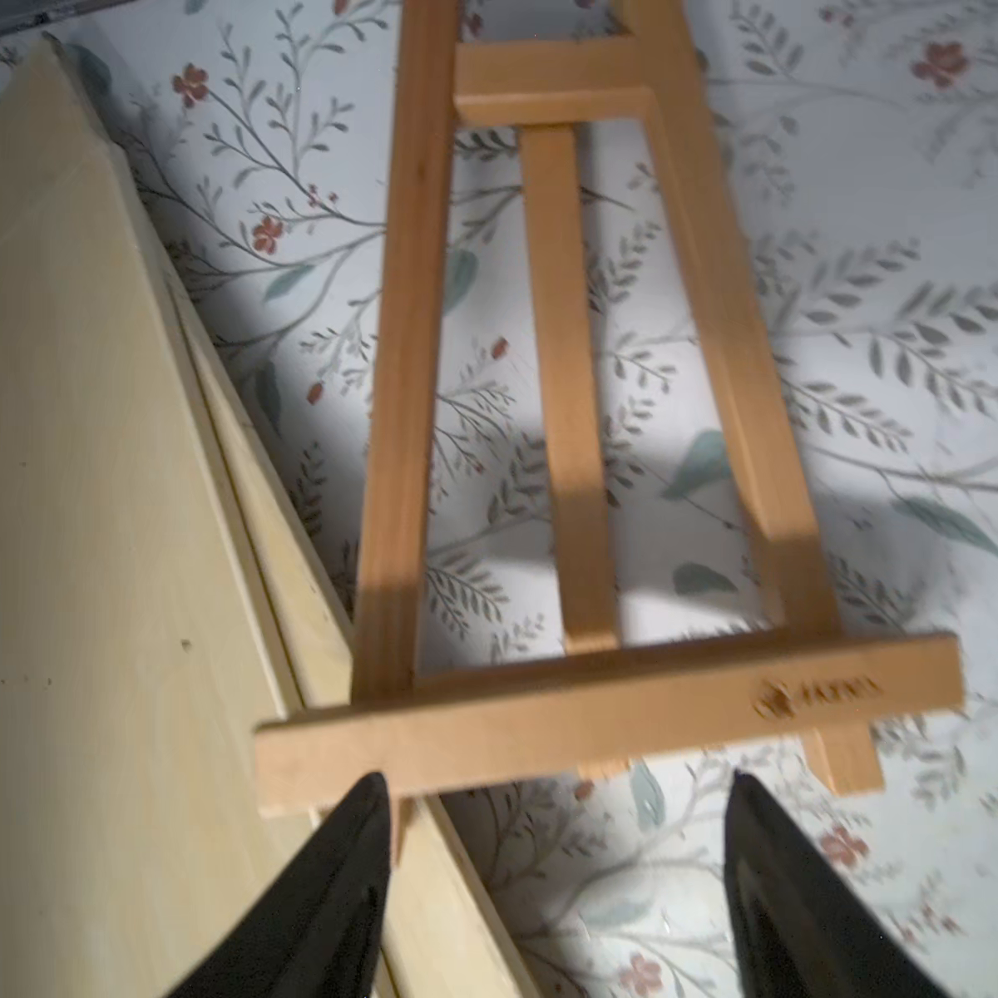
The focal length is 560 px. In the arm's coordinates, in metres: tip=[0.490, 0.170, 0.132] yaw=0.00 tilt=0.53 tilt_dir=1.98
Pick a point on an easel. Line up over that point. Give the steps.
Easel: at (607, 704)
Going straight down, the gripper lands at: (614, 700)
Offset right in the image ≈ -0.002 m
Offset up in the image ≈ -0.001 m
Image right, in the arm's axes = (cos(yaw), sin(yaw)) = (cos(0.00), sin(0.00)) = (1.000, 0.000)
Image up, in the arm's axes = (-sin(yaw), cos(yaw)) = (0.000, 1.000)
Move = offset right · image right + offset up · image up = -0.002 · (1.000, 0.000) + (-0.001) · (0.000, 1.000) = (-0.002, -0.001) m
Target = tip + move = (0.490, 0.170) + (-0.002, -0.001) = (0.488, 0.169) m
Distance to move = √((-0.002)² + (-0.001)²) = 0.002 m
Already lined up (within 0.02 m)? 0.002 < 0.02, so yes
